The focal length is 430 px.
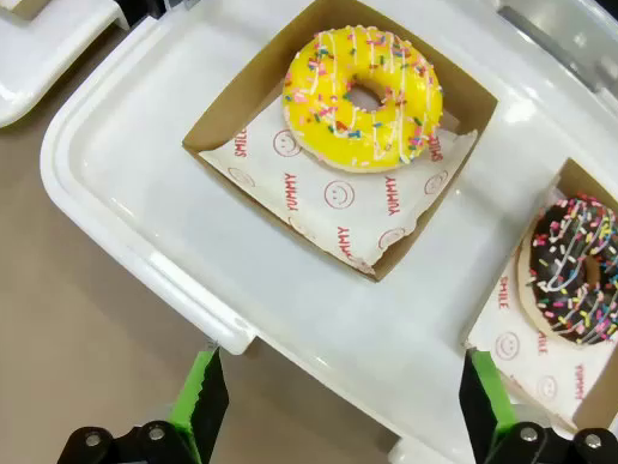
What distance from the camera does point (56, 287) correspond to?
244 millimetres

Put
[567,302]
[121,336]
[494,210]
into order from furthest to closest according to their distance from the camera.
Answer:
[494,210] > [121,336] > [567,302]

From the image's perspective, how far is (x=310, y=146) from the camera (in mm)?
242

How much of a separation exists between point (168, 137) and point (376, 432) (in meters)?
0.219

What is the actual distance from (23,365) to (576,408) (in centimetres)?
37.6

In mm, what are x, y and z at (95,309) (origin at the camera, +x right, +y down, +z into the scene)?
(-131, 47, 244)

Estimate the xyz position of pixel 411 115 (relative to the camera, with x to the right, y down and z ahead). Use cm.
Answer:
(5.7, -6.5, 23.6)

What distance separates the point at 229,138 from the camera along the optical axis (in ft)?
0.849

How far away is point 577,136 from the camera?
0.933ft

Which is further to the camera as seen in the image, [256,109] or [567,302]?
[256,109]

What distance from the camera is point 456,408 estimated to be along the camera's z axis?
24.5 centimetres

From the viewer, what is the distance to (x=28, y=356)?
9.25 inches

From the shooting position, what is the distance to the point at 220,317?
22.6 centimetres

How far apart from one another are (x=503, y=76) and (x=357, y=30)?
121 millimetres

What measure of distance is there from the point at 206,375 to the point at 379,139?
0.524ft

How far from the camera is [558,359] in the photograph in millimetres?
255

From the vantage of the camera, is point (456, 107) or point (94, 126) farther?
point (456, 107)

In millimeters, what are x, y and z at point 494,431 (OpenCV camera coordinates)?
(47, 50, 97)

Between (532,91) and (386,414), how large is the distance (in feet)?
0.812

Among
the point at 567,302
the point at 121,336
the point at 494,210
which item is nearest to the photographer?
the point at 567,302

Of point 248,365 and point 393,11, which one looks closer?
point 248,365

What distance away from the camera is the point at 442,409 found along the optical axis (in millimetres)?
244

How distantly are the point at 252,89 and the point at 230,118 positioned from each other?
2.2 cm
